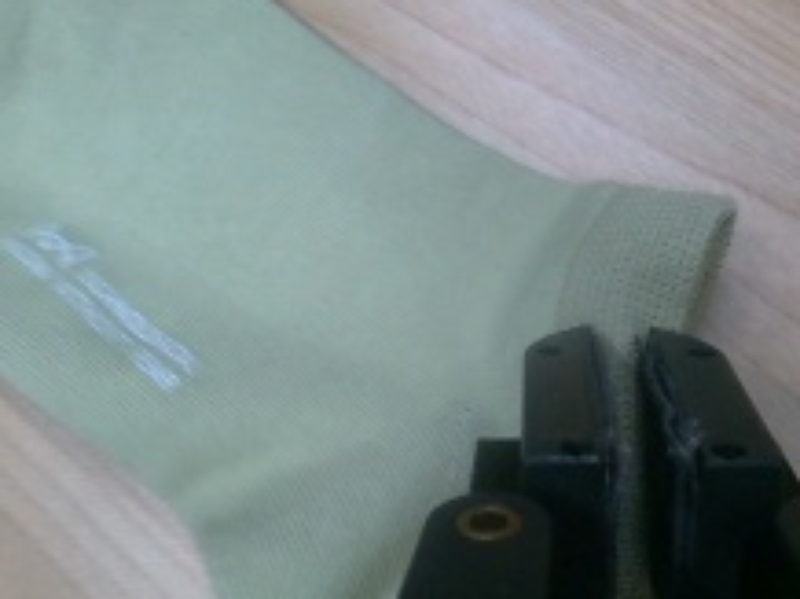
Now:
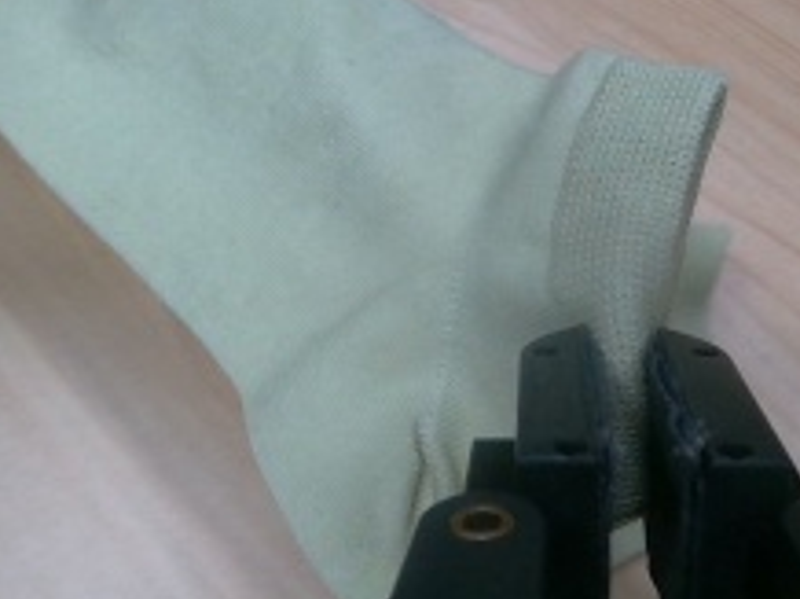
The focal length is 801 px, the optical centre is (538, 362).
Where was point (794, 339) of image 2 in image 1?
out of view
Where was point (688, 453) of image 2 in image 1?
on the gripper
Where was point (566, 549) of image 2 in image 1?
on the gripper
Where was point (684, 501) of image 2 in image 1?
on the gripper
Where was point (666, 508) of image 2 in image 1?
on the gripper
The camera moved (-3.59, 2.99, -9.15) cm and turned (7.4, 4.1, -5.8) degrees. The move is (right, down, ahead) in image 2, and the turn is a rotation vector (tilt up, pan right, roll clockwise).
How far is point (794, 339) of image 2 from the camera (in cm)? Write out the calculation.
Same point in image 1: out of view, so can't triangulate
Depth ≈ 21.5 cm
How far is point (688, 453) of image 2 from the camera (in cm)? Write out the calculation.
Same point in image 1: it moves with the camera, so can't triangulate
Depth ≈ 8.0 cm
